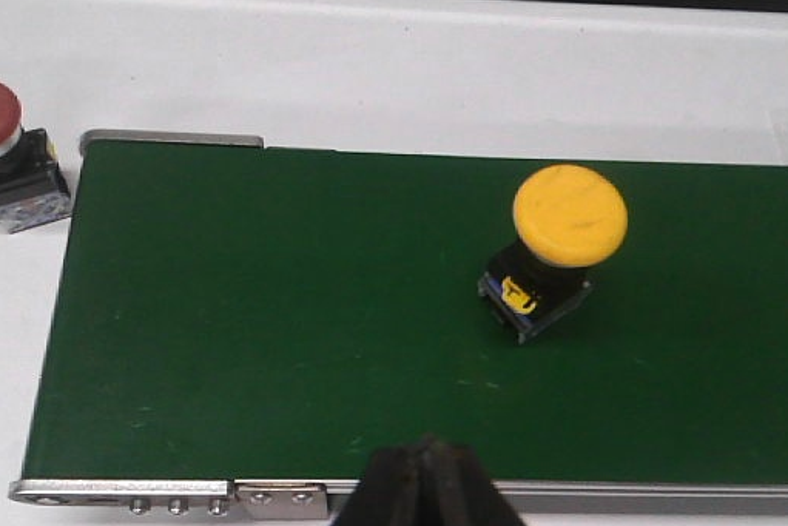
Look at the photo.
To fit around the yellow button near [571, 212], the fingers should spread 3.7 cm.
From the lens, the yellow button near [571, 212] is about 25.0 cm away.
